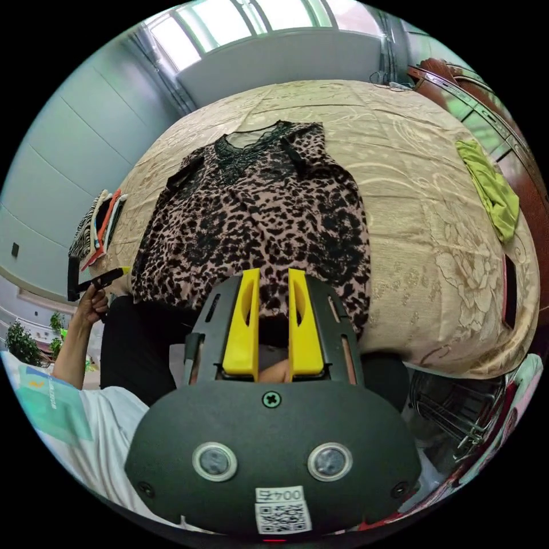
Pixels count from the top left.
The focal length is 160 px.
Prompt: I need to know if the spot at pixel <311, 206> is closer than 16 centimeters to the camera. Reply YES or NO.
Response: NO.

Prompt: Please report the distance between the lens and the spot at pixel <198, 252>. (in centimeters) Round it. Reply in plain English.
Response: From the lens, the spot at pixel <198, 252> is about 39 centimeters away.

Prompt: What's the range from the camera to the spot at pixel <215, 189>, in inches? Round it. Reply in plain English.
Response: The camera is separated from the spot at pixel <215, 189> by 18 inches.

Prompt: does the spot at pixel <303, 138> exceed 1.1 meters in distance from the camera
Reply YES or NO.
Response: NO.

